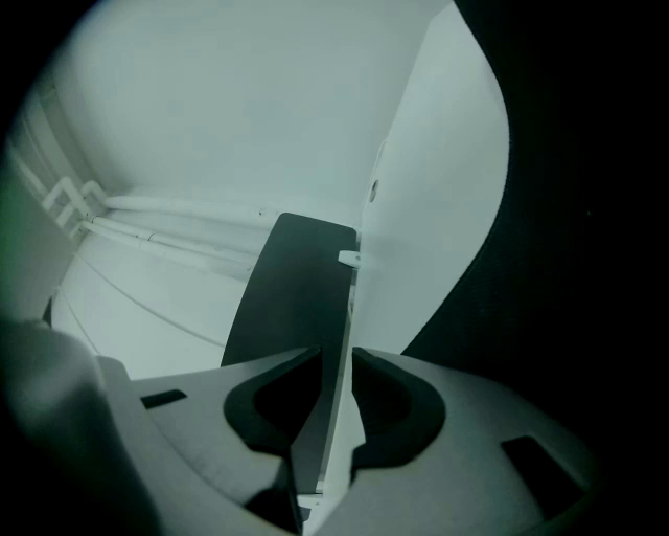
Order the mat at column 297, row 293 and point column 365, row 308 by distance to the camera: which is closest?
Point column 365, row 308.

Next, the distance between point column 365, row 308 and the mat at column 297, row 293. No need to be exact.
0.17 metres.

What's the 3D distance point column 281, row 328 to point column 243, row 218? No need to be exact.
0.46 metres.

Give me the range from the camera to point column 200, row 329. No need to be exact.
0.41 metres.

